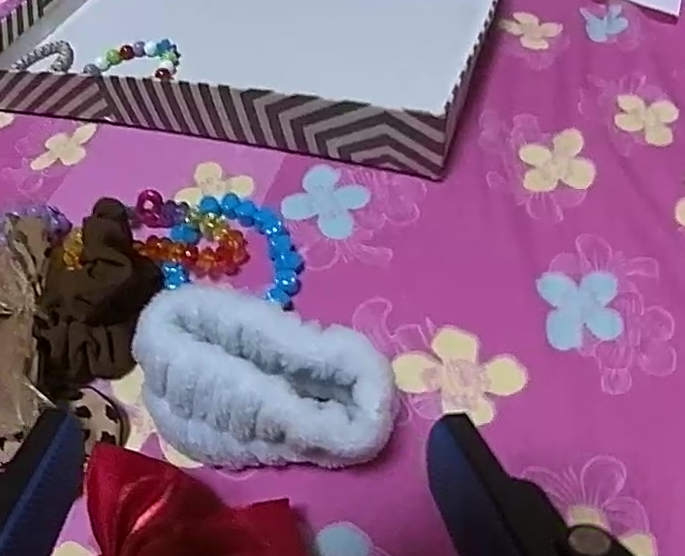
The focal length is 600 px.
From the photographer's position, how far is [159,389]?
0.174 m

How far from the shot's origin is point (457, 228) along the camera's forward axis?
24.3 centimetres

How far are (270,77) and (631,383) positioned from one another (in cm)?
24.1

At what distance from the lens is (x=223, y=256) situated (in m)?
0.236

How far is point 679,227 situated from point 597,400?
9.4 cm

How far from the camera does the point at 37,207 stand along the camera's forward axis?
0.266 meters

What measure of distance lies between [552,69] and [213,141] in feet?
0.625

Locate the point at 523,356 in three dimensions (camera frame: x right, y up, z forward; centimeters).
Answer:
(6.6, -2.8, 20.5)

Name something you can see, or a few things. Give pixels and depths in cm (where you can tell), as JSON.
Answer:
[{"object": "beaded bracelet", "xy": [137, 50]}, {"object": "striped tray", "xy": [239, 126], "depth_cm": 27.3}]

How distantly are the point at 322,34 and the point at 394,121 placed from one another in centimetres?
13.6

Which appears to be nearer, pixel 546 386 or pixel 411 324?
pixel 546 386

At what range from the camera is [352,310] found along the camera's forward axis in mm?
224

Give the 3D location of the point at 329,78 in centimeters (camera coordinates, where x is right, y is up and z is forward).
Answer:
(-0.5, 10.8, 31.1)

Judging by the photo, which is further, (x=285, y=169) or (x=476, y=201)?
(x=285, y=169)

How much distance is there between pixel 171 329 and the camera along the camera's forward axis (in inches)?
6.66

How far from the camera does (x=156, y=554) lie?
0.152m

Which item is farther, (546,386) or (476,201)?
(476,201)

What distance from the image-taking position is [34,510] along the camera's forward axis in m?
0.081
